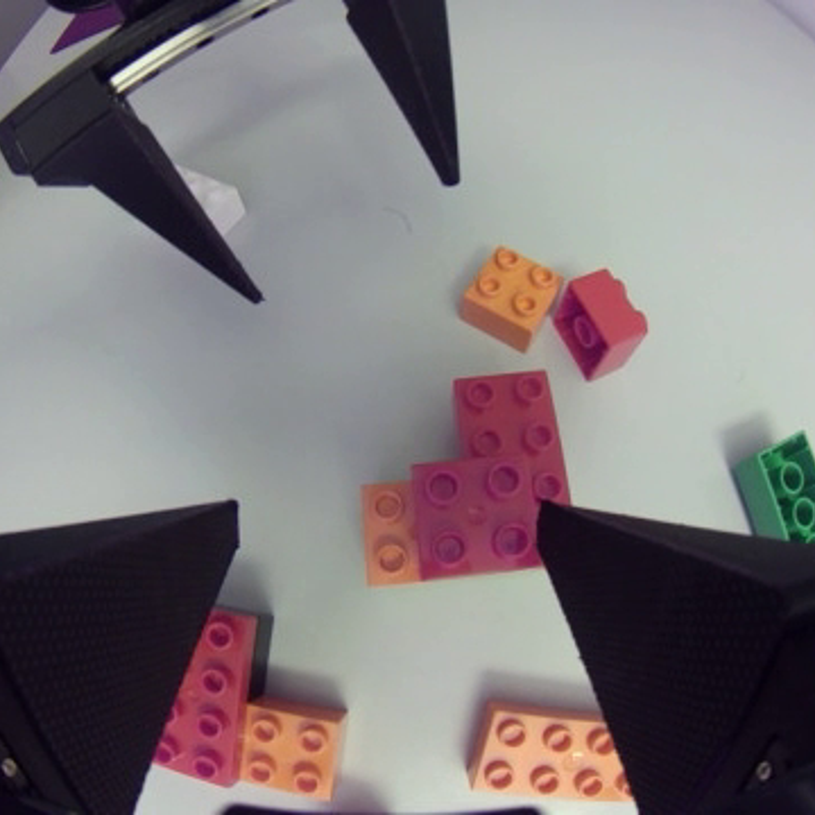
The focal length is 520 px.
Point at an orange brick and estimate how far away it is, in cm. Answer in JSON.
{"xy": [508, 302], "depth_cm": 19.7}
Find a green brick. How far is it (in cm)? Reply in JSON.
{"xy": [779, 476], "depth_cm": 15.9}
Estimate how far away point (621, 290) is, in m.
0.183
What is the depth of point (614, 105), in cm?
27.5
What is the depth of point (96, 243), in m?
0.253
